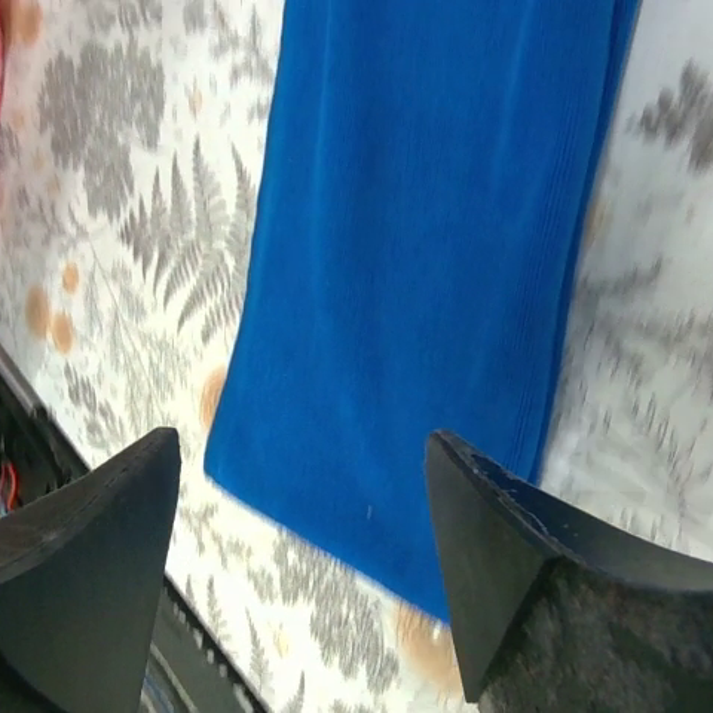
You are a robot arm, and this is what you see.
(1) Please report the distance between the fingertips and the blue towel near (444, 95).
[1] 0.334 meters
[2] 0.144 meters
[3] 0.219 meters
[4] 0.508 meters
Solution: 2
